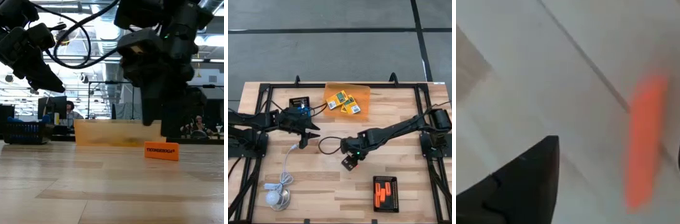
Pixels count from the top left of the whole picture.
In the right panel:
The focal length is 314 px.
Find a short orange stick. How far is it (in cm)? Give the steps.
Pixel: (645, 153)
Edge pixels: (628, 137), (660, 140)
Span in pixels = sqrt((660 - 628)^2 + (140 - 137)^2) = 32 px
Physical span ≈ 1.5 cm
Distance from the camera = focal length * physical span / span in pixels = 314 * 1.5 / 32 = 14.7 cm
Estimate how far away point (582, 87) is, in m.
0.148
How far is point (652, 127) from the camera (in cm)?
14.2
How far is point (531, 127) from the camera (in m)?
0.163
